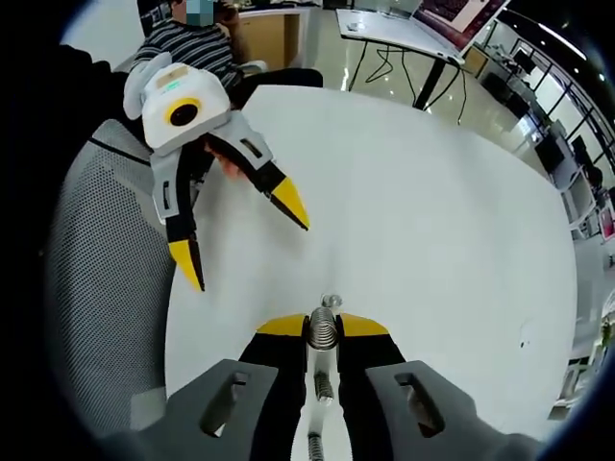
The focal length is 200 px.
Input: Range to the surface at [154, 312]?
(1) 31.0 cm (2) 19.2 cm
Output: (2) 19.2 cm
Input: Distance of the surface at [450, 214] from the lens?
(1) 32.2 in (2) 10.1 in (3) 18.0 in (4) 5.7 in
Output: (2) 10.1 in
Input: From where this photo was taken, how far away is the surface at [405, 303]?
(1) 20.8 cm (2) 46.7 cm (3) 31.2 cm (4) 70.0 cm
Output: (1) 20.8 cm
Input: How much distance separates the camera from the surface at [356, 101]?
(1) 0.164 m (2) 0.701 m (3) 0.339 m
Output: (3) 0.339 m
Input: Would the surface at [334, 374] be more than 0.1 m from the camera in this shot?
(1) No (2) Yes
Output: (2) Yes
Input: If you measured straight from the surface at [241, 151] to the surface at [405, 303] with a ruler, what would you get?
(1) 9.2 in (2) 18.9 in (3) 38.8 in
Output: (1) 9.2 in
